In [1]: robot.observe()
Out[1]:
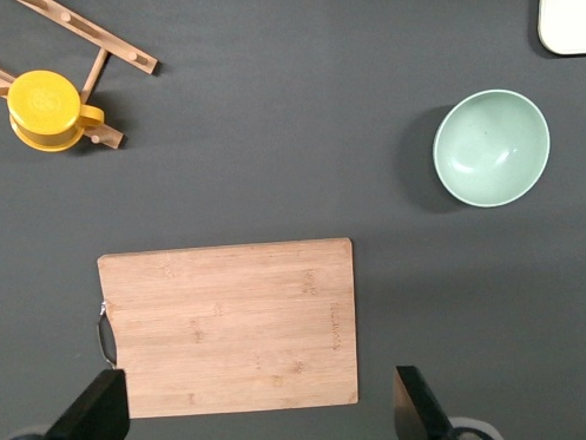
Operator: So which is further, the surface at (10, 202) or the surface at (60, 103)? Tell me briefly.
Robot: Probably the surface at (10, 202).
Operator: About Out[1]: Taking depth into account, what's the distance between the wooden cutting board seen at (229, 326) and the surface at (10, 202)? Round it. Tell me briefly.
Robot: About 0.33 m, straight-line.
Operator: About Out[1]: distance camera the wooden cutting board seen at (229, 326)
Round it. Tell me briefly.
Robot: Its depth is about 0.61 m.
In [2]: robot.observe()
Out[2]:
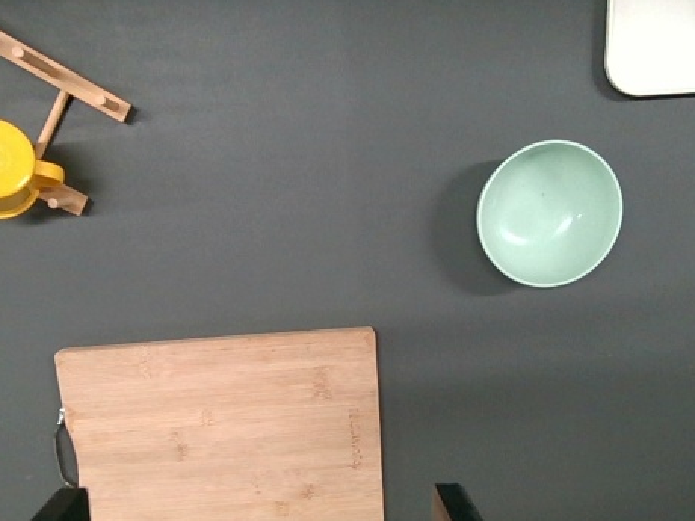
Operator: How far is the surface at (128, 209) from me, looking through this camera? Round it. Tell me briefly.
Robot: That's 0.57 m.
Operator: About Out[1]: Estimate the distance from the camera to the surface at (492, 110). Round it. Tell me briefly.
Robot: Depth: 0.55 m.
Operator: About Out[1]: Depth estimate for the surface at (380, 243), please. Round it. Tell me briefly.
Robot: About 0.60 m.
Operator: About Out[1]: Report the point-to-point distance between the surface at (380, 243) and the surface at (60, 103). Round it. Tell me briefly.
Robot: Looks like 0.41 m.
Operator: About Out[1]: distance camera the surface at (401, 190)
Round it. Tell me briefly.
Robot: Around 0.59 m.
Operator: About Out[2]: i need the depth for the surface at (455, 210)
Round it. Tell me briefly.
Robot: Somewhere near 0.60 m.
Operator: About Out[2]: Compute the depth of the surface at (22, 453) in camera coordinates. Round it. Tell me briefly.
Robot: Its depth is about 0.59 m.
